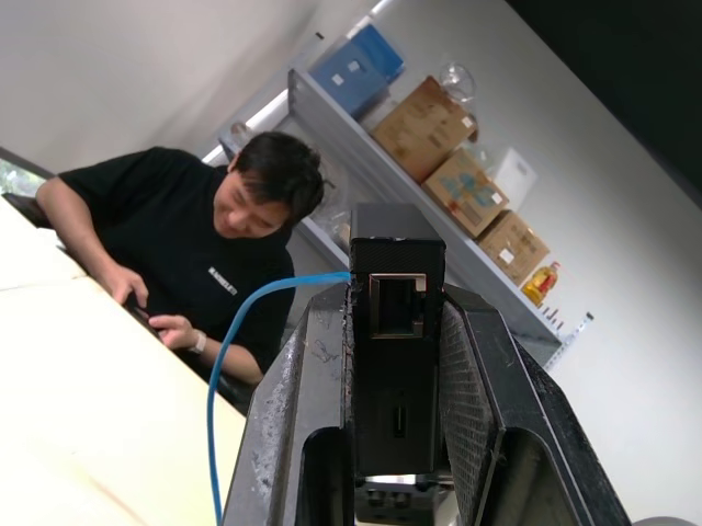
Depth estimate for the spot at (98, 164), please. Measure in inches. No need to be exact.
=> 37
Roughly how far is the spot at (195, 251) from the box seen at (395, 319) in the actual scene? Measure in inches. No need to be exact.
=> 37
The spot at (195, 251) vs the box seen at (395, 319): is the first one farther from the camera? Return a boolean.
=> True
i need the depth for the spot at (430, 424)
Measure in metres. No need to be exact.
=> 0.10
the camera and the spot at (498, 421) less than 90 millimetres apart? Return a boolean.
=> True
